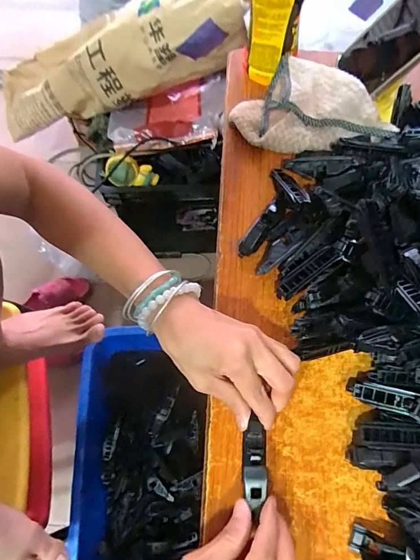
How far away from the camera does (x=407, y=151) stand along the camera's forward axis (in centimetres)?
37.2

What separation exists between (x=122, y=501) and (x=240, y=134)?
0.614m

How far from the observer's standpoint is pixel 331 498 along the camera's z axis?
278 millimetres

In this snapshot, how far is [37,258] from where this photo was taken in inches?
36.77

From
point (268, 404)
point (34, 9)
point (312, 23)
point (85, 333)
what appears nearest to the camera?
point (268, 404)

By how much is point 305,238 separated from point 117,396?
500mm

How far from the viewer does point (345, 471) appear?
285 mm

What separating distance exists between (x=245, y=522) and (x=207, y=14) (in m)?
0.716

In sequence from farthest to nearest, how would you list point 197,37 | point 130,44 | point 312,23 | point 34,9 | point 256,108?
point 34,9 > point 312,23 > point 130,44 > point 197,37 > point 256,108

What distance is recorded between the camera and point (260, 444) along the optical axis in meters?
0.292

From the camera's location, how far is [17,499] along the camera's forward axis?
0.476 m

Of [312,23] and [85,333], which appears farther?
[312,23]

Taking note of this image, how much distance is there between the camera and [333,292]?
0.997 ft

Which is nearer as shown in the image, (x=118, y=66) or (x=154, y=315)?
(x=154, y=315)

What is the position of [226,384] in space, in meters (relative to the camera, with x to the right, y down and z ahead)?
(0.013, 0.083, 0.286)

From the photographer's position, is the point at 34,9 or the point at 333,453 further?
the point at 34,9

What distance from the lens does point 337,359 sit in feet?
1.056

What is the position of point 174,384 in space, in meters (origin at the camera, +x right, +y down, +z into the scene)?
(-0.065, 0.200, 0.686)

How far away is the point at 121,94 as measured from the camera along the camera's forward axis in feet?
2.584

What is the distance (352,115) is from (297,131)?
0.197ft

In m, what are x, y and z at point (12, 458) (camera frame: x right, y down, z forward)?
(-0.265, 0.241, 0.496)

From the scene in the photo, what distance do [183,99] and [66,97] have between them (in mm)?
275

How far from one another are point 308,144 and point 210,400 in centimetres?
29.7
